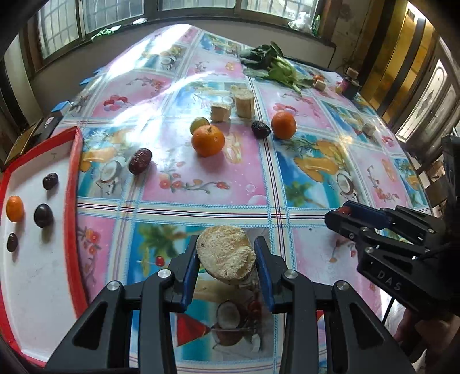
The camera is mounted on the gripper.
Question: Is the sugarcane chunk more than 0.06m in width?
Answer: No.

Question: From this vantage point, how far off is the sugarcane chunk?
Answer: Around 0.096m.

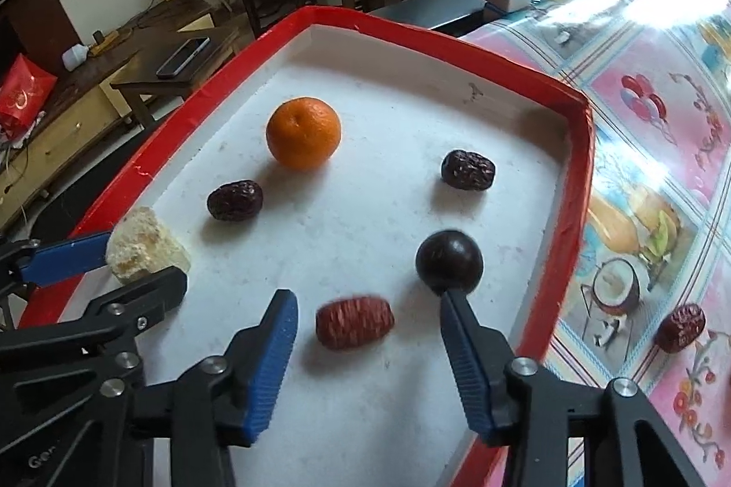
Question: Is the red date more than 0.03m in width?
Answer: No.

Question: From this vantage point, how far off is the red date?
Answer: Around 0.125m.

